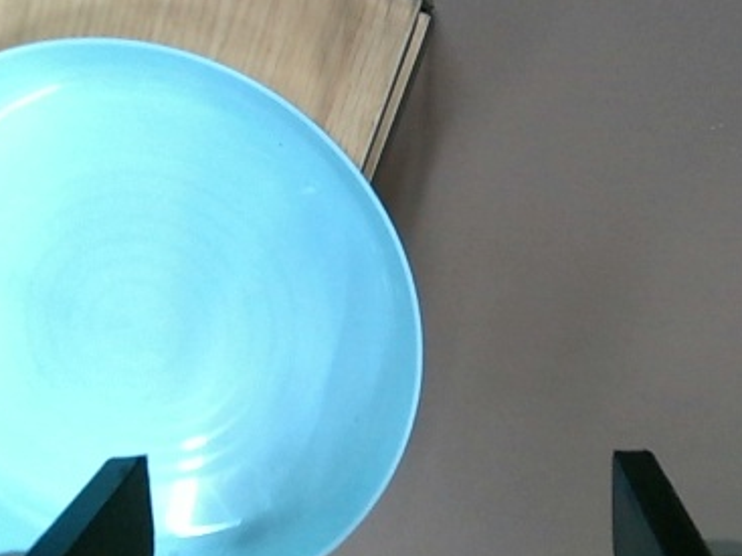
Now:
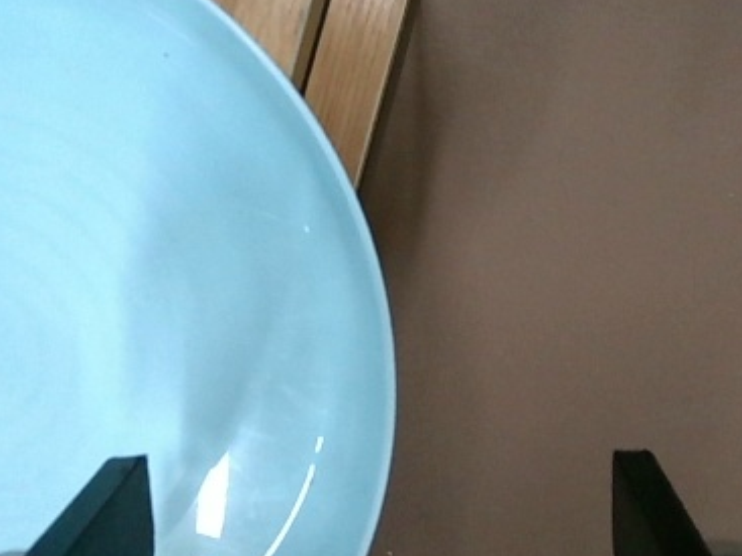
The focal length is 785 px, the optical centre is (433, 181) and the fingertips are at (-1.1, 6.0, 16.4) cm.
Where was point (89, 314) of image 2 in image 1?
[221, 312]
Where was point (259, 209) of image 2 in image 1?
[332, 246]
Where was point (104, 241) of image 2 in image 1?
[231, 262]
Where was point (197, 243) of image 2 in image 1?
[296, 273]
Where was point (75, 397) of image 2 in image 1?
[208, 363]
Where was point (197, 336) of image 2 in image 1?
[288, 323]
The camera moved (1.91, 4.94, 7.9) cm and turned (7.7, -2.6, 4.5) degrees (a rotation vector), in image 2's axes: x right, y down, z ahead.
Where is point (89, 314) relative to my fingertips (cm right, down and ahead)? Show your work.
Match in image 1: (221, 312)
Lens distortion: small
With the camera's turn undone = (221, 312) rotated by (-7.7, 2.6, -4.5) degrees = (268, 437)
Shift in x = 268 - 89 = 179 px
Pixels from centre = 268 - 433 = -165 px
Depth = (focal length * move right - pixels from centre * move ahead) / shift = (785 * 1.91 - (-165) * 7.9) / 179 = (1499.35 - (-1303.5)) / 179 = 2802.85 / 179 = 15.7 cm
Right of the camera = (x - centre x) * depth / focal length = (89 - 433) * 15.7 / 785 = -6.9 cm
Down from the camera = (y - centre y) * depth / focal length = (314 - 181) * 15.7 / 785 = 2.7 cm
Offset = (right, down, depth) - fingertips = (-6.9, 2.7, 15.7) - (-1.1, 6.0, 16.4) = (-5.8, -3.3, -0.7) cm
Is that point where the fingertips would close? no
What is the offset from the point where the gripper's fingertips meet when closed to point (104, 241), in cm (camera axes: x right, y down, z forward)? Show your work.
Match in image 1: (231, 262)
Lens distortion: small
With the camera's turn undone = (231, 262) rotated by (-7.7, 2.6, -4.5) degrees = (275, 384)
Shift in x = 275 - 104 = 171 px
Pixels from centre = 275 - 433 = -158 px
Depth = (focal length * move right - pixels from centre * move ahead) / shift = (785 * 1.91 - (-158) * 7.9) / 171 = (1499.35 - (-1248.2)) / 171 = 2747.55 / 171 = 16.1 cm
Right of the camera = (x - centre x) * depth / focal length = (104 - 433) * 16.1 / 785 = -6.7 cm
Down from the camera = (y - centre y) * depth / focal length = (241 - 181) * 16.1 / 785 = 1.2 cm
Offset = (right, down, depth) - fingertips = (-6.7, 1.2, 16.1) - (-1.1, 6.0, 16.4) = (-5.6, -4.8, -0.3) cm
Is that point where the fingertips would close? no
